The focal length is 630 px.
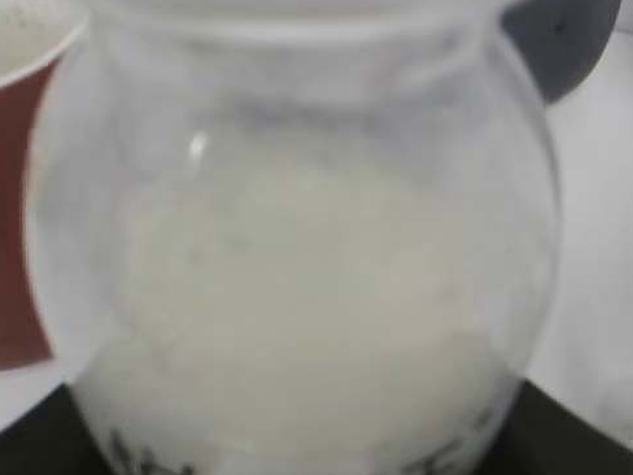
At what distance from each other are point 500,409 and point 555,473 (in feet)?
0.049

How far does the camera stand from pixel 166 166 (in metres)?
0.203

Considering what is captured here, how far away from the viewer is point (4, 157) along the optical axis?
0.121 metres

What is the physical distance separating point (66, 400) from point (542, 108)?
0.211m

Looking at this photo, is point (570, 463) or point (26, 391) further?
point (26, 391)

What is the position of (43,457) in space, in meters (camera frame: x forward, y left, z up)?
(0.074, 0.032, -0.025)

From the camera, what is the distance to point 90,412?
0.276 ft

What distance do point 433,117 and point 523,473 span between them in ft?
0.558

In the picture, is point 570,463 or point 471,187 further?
point 471,187

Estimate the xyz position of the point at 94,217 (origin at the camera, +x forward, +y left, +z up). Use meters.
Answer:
(0.186, 0.066, 0.006)

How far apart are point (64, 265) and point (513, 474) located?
13.9 centimetres

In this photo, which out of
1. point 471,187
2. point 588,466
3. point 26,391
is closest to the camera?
point 588,466

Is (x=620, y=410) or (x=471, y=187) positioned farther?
(x=471, y=187)

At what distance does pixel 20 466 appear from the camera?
7.2cm

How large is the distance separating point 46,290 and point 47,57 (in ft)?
0.236

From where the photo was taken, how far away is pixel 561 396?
0.165 m

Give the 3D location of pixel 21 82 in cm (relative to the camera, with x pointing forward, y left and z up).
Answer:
(11.7, 5.5, 2.9)

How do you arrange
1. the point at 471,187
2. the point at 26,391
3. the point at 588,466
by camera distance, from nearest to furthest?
the point at 588,466 < the point at 26,391 < the point at 471,187

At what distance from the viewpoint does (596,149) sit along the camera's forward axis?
0.780ft

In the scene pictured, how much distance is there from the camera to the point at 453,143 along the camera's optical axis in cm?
21.7

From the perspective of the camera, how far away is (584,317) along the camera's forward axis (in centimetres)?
18.3

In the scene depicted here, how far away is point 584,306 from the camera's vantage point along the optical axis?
0.609 ft

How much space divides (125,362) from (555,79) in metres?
0.203
